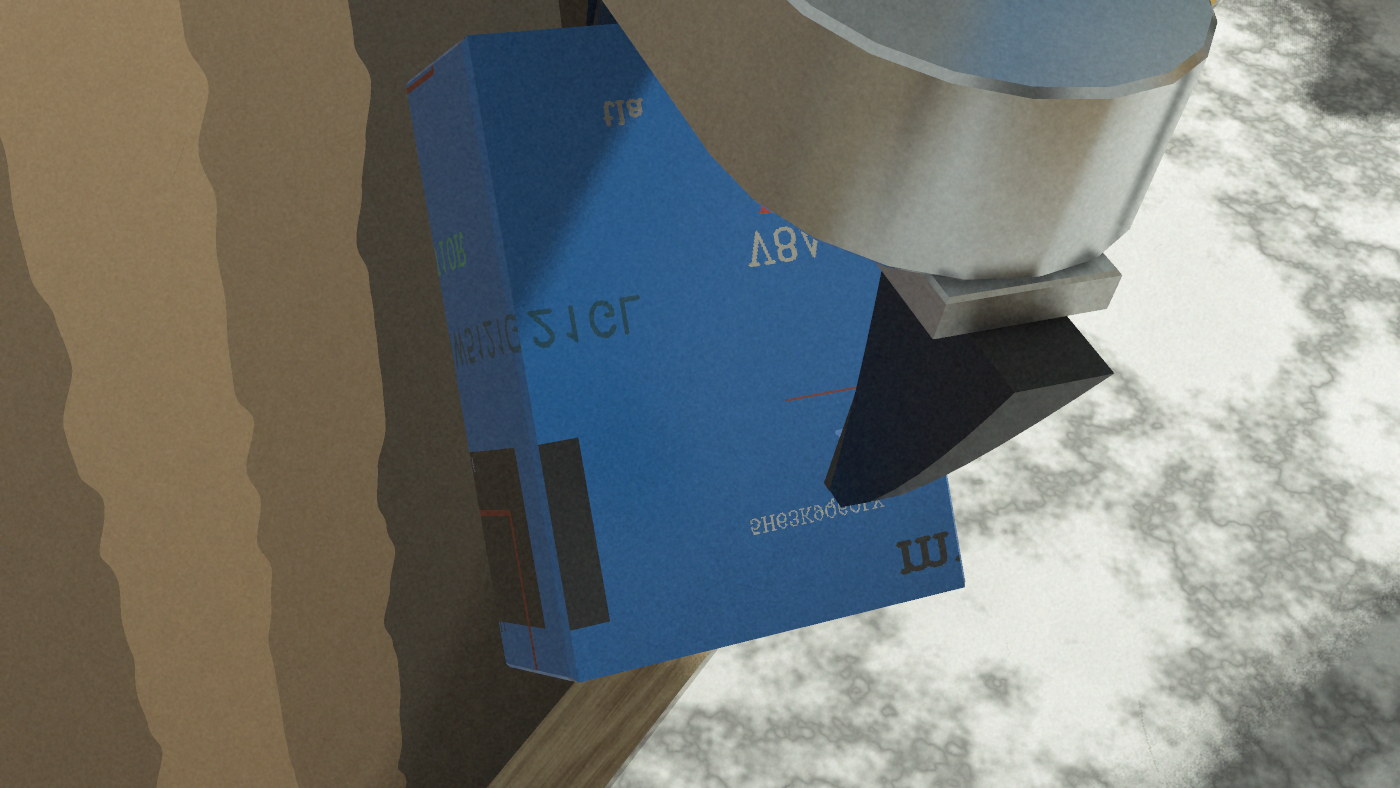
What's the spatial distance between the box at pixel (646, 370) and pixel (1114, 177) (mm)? Approximately 87 mm
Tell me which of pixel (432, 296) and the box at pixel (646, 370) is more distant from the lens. Pixel (432, 296)
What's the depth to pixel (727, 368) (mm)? Approximately 263 mm
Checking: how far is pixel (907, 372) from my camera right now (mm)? Approximately 213 mm
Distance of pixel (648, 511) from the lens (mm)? Approximately 257 mm
